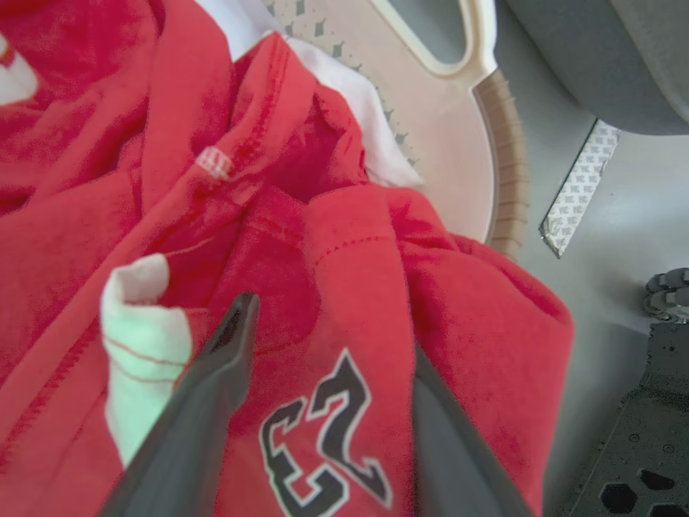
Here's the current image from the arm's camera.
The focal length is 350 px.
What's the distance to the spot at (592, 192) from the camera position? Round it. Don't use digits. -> thirty-nine centimetres
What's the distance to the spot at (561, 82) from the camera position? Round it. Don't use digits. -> thirty-five centimetres
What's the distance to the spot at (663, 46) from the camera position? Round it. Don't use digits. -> twenty-seven centimetres
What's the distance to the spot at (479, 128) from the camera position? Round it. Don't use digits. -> fourteen centimetres
